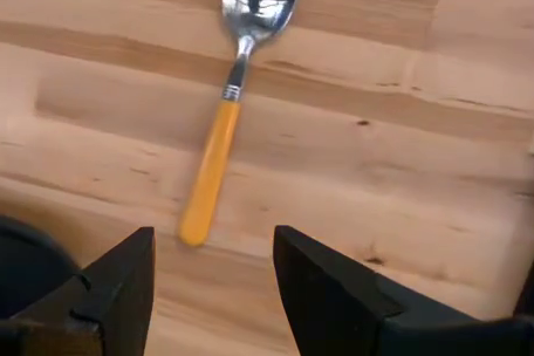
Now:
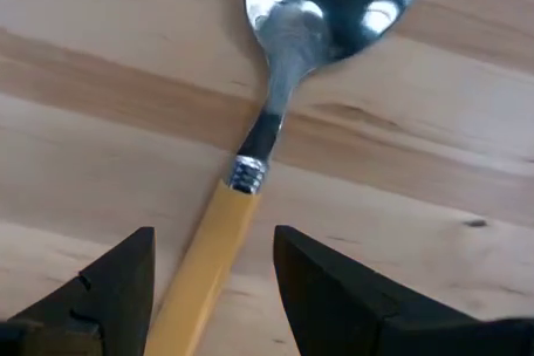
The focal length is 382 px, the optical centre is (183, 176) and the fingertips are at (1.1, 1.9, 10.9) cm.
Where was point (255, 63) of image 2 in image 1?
[231, 42]
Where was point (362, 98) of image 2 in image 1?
[288, 57]
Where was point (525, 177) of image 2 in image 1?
[381, 93]
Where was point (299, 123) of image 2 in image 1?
[258, 71]
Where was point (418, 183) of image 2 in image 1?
[326, 100]
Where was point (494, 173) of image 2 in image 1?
[364, 92]
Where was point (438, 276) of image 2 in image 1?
[350, 159]
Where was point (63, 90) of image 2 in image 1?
[151, 63]
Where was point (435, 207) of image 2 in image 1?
[338, 114]
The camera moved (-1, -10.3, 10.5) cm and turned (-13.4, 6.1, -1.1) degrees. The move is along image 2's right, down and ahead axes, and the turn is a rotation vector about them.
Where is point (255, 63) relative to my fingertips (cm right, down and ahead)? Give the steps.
Same point in image 1: (231, 42)
Lens distortion: small
With the camera's turn undone = (231, 42) rotated by (13.4, -6.1, 1.1) degrees = (197, -67)
Disparity in y = -67 - 63 = -130 px
Pixels from centre = -67 - 176 = -243 px
Depth = (focal length * move down - pixels from centre * move ahead) / disparity = (382 * (-10.3) - (-243) * 10.5) / (-130) = (-3934.6 - (-2551.5)) / (-130) = -1383.1 / (-130) = 10.6 cm
Right of the camera = (x - centre x) * depth / focal length = (255 - 183) * 10.6 / 382 = 2.0 cm
Down from the camera = (y - centre y) * depth / focal length = (63 - 176) * 10.6 / 382 = -3.1 cm
From the fingertips = (right, down, depth) - fingertips = (2.0, -3.1, 10.6) - (1.1, 1.9, 10.9) = (0.9, -5.0, -0.3) cm
If I closed now, would that point be between the fingertips? no
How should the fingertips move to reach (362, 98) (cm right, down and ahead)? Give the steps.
Same point in image 1: (288, 57)
Lens distortion: small
With the camera's turn undone = (288, 57) rotated by (13.4, -6.1, 1.1) degrees = (257, -44)
Disparity in y = -44 - 98 = -142 px
Pixels from centre = -44 - 176 = -220 px
Depth = (focal length * move down - pixels from centre * move ahead) / disparity = (382 * (-10.3) - (-220) * 10.5) / (-142) = (-3934.6 - (-2310)) / (-142) = -1624.6 / (-142) = 11.4 cm
Right of the camera = (x - centre x) * depth / focal length = (362 - 183) * 11.4 / 382 = 5.3 cm
Down from the camera = (y - centre y) * depth / focal length = (98 - 176) * 11.4 / 382 = -2.3 cm
From the fingertips = (right, down, depth) - fingertips = (5.3, -2.3, 11.4) - (1.1, 1.9, 10.9) = (4.2, -4.2, 0.5) cm
If I closed now, would that point be between the fingertips? no
